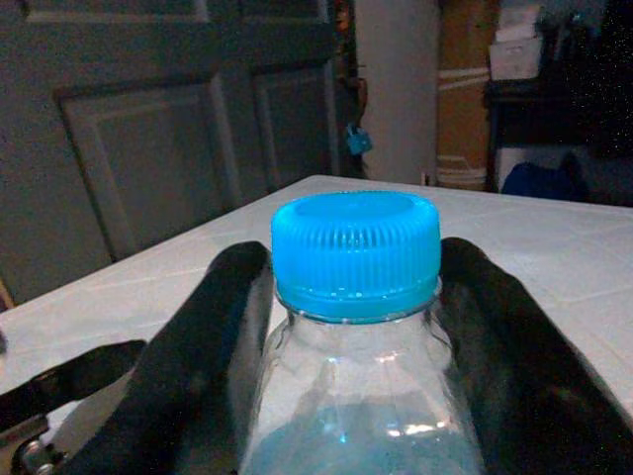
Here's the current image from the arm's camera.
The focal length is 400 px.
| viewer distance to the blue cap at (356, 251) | 7 cm |
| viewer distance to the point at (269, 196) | 79 cm |
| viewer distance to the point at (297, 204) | 9 cm |
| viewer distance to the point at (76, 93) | 51 cm |
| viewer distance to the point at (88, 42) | 52 cm |
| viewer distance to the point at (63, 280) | 53 cm |
